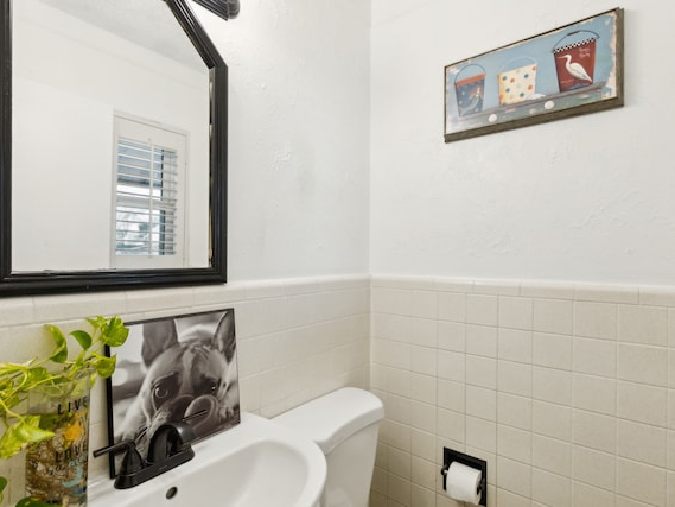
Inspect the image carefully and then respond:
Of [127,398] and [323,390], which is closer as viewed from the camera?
[127,398]

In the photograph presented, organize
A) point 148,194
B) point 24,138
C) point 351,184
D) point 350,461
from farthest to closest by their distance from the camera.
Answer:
point 351,184, point 350,461, point 148,194, point 24,138

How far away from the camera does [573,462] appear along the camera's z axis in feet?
3.66

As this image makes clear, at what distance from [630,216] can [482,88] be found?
65 cm

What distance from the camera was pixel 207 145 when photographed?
106 cm

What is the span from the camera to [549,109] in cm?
117

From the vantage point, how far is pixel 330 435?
3.66 feet

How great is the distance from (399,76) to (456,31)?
271 mm

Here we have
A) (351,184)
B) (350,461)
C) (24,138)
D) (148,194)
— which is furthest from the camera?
(351,184)

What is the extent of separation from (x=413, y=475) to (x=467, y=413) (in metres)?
0.37

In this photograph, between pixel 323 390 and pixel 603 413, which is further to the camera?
pixel 323 390

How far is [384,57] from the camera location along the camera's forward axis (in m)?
1.62

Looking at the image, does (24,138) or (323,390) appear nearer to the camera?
(24,138)

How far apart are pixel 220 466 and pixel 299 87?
1.19 m

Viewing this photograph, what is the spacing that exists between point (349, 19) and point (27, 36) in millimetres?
1162

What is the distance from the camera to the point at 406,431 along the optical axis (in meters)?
1.50

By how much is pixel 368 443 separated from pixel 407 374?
1.07ft

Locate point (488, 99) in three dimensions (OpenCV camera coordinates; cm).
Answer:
(54, -55, 130)

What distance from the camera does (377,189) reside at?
5.38 feet

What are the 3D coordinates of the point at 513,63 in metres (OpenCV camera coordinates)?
(0.60, -0.65, 1.25)

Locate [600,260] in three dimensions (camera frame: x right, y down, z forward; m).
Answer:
(0.80, 0.02, 1.09)

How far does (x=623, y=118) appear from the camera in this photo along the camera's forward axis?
1.06m

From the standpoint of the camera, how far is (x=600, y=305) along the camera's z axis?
1.08m
